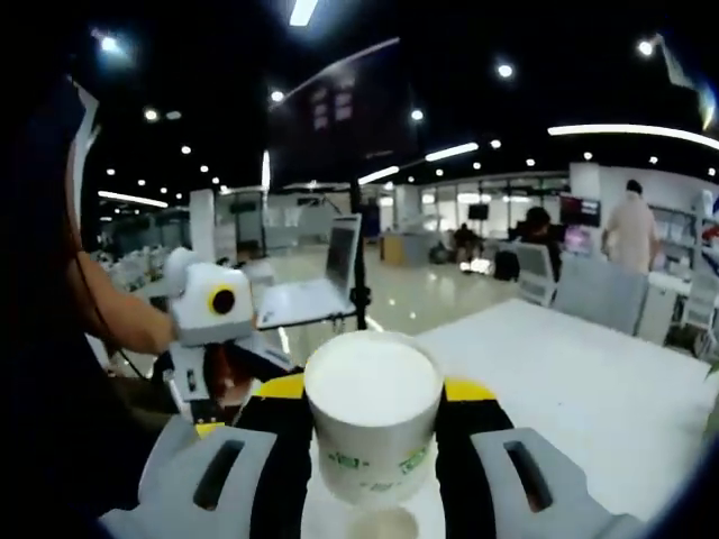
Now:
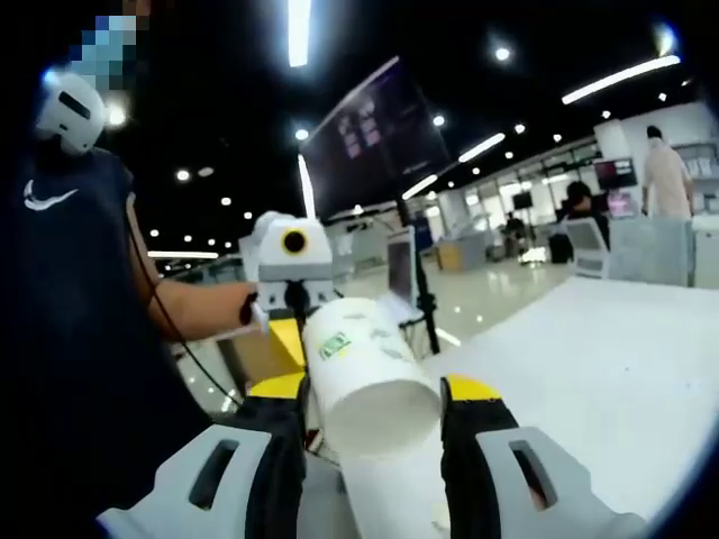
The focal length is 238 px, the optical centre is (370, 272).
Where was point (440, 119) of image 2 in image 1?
[419, 114]
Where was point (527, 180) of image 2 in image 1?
[488, 193]
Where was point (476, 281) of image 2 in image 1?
[415, 278]
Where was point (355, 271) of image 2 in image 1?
[297, 244]
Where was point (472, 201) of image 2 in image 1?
[427, 200]
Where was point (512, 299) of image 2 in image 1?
[448, 303]
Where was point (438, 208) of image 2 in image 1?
[392, 199]
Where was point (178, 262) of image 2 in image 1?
[127, 206]
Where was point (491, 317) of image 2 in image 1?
[424, 316]
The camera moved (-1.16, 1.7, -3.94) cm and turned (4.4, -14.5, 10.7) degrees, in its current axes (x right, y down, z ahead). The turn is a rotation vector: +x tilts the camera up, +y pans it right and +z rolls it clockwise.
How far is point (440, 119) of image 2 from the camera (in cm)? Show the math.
In image 1: (419, 114)
Lens distortion: too large to triangulate
Depth by eye: about 251.9 cm
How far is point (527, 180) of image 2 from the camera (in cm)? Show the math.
In image 1: (488, 193)
Lens distortion: too large to triangulate
Depth by eye: about 465.8 cm
